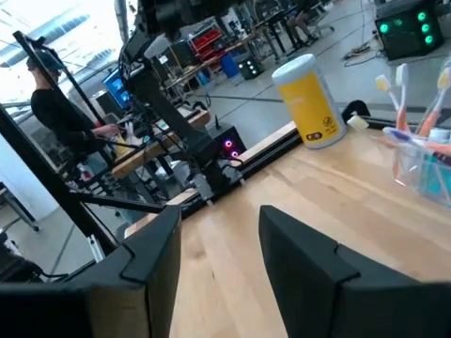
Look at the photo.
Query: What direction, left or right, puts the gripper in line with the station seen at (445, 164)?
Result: Right.
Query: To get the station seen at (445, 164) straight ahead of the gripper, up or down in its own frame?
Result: Down.
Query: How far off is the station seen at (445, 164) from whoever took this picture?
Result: ~37.7 centimeters.
